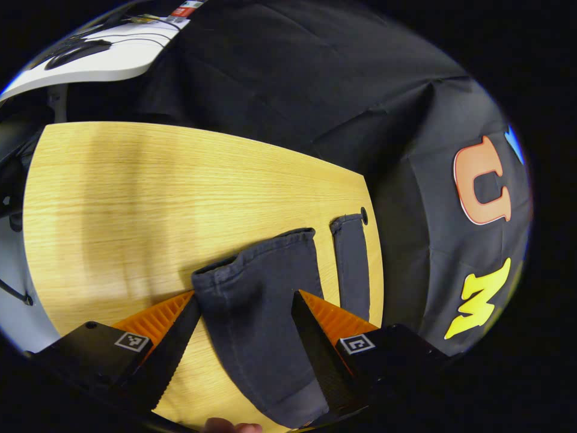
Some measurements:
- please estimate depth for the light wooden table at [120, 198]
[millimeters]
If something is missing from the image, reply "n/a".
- roughly 97 millimeters
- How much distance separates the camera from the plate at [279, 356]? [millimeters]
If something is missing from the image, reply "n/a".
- n/a
